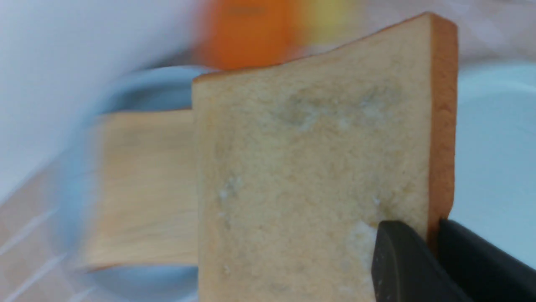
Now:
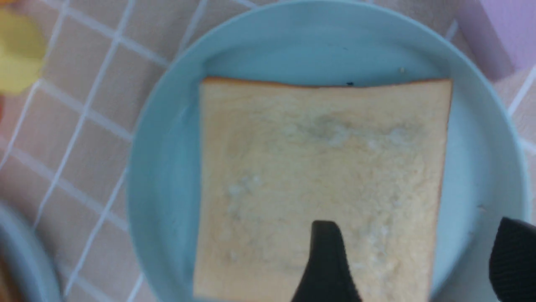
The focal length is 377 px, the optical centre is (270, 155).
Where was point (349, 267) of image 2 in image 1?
on the gripper
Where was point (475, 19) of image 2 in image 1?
out of view
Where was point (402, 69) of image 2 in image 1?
out of view
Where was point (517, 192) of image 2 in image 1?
out of view
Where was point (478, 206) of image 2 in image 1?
out of view
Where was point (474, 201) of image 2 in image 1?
out of view
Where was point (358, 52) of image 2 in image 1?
out of view
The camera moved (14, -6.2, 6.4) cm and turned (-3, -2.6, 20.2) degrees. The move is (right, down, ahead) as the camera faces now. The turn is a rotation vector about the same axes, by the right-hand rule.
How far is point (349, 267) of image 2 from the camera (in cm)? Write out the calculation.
Match in image 1: it moves with the camera, so can't triangulate
Depth ≈ 8.9 cm
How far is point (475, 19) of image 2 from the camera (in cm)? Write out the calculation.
Match in image 1: out of view, so can't triangulate
Depth ≈ 15.1 cm
